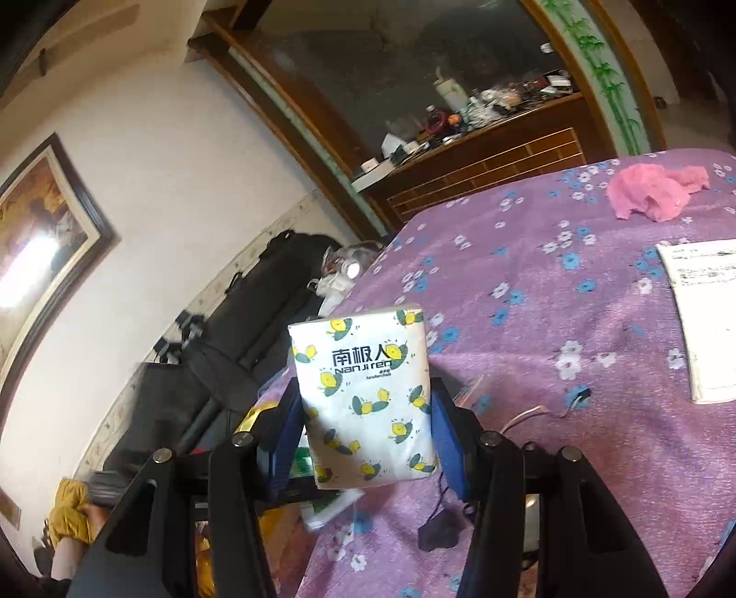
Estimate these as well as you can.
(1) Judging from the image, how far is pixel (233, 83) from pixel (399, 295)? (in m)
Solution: It's about 1.811 meters.
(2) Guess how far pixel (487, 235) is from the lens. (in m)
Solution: Roughly 0.442 meters from the viewpoint.
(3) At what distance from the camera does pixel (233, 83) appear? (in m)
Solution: Maybe 1.208 meters.
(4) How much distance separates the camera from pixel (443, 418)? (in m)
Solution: Looks like 0.093 meters.
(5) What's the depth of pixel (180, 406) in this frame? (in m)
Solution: Looks like 1.007 meters.
